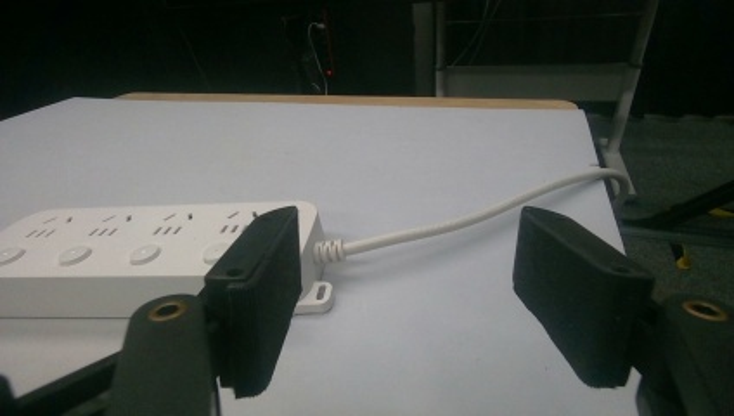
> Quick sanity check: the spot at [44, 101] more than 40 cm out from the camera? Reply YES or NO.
YES
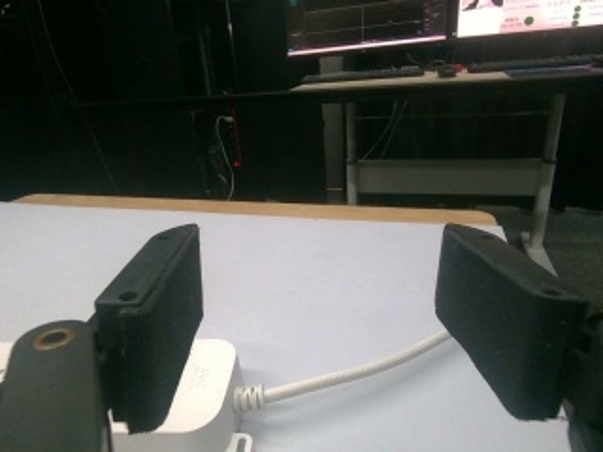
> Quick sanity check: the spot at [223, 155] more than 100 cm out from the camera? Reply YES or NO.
YES
